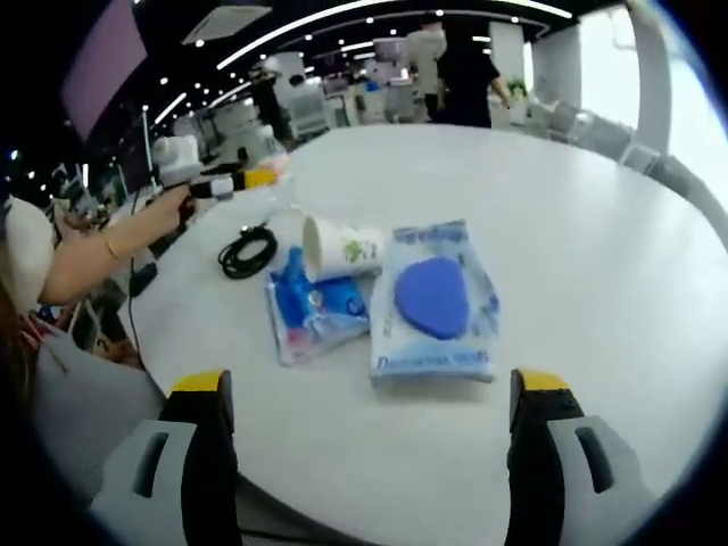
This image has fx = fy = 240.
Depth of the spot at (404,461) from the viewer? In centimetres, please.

Maybe 14.3 centimetres.

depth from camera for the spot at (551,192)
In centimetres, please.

I'd say 38.5 centimetres.

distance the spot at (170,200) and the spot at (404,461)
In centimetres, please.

Best guess: 40.8 centimetres.

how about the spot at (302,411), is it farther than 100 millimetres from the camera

yes

